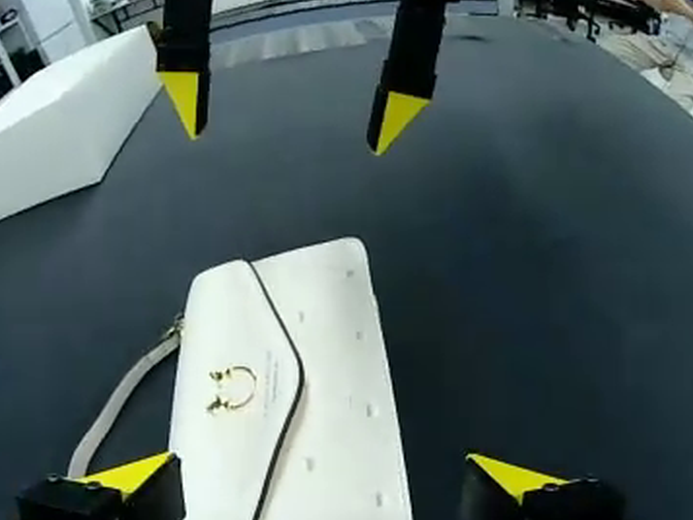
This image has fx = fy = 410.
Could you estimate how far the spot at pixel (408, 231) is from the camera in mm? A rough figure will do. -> The spot at pixel (408, 231) sits about 370 millimetres away.
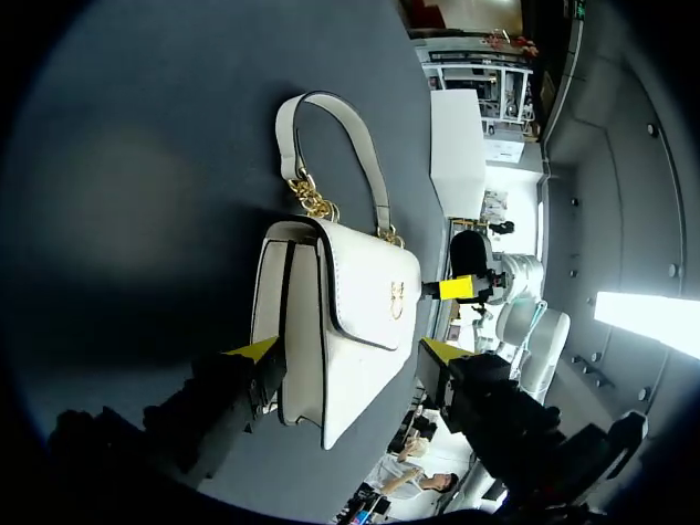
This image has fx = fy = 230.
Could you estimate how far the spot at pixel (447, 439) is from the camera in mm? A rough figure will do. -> The spot at pixel (447, 439) sits about 3813 millimetres away.
